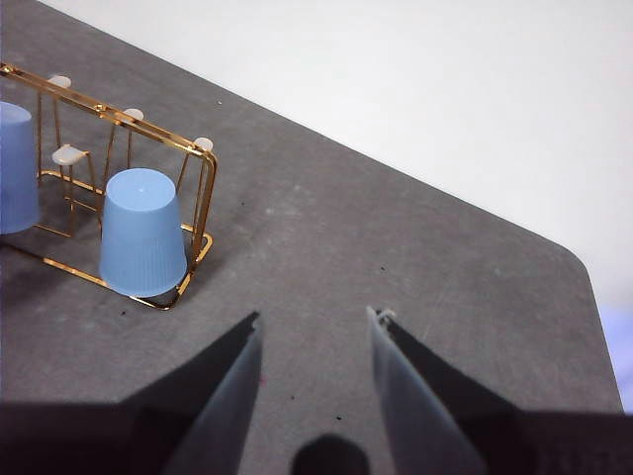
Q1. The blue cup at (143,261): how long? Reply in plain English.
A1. Lengthwise, the blue cup at (143,261) comes in at around 124 mm.

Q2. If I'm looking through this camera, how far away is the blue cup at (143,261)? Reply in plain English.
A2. The picture puts the blue cup at (143,261) at a depth of 408 mm.

